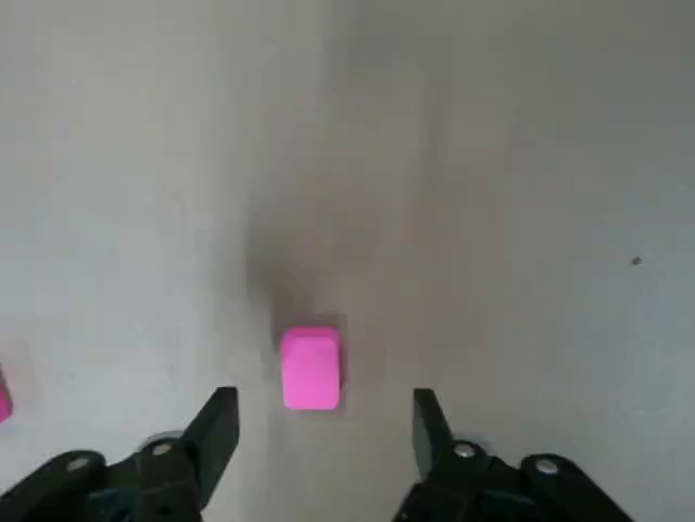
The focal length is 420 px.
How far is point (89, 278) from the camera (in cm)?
18.0
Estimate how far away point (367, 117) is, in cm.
16.2
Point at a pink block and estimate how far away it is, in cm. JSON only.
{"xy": [310, 348], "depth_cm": 17.4}
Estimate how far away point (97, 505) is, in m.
0.095
